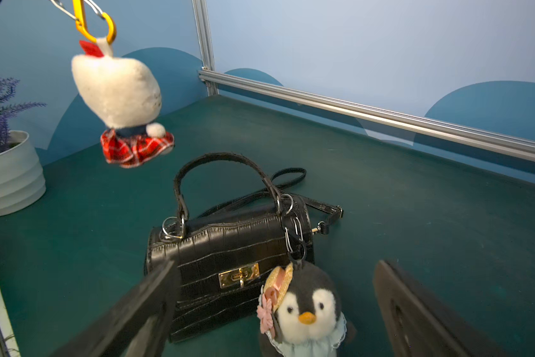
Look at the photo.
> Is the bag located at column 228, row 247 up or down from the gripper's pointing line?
down
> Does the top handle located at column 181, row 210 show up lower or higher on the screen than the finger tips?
higher
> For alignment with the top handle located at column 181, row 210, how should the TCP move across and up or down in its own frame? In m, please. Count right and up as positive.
-0.096, -0.059
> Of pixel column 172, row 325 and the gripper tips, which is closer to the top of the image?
the gripper tips
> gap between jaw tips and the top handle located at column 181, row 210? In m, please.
0.162
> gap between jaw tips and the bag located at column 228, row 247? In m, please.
0.146
